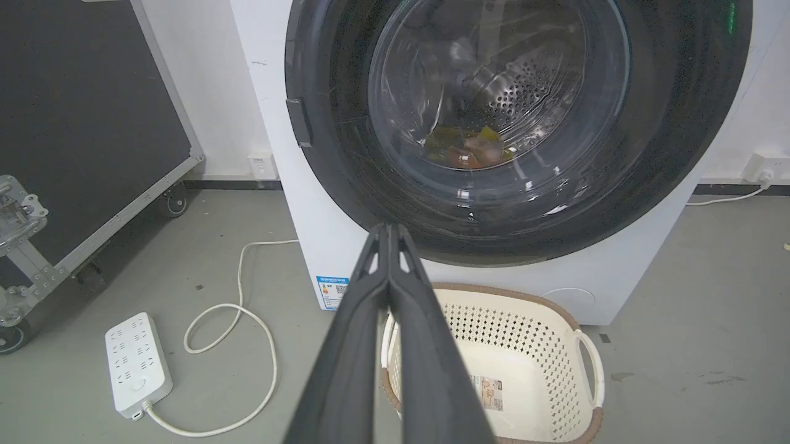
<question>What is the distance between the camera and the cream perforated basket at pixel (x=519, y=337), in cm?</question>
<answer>57 centimetres.</answer>
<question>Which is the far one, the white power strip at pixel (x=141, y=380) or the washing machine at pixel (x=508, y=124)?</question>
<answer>The white power strip.</answer>
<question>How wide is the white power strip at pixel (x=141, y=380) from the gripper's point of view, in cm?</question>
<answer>11 centimetres.</answer>
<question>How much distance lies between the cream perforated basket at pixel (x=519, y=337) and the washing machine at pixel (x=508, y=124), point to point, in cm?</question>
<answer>40 centimetres.</answer>
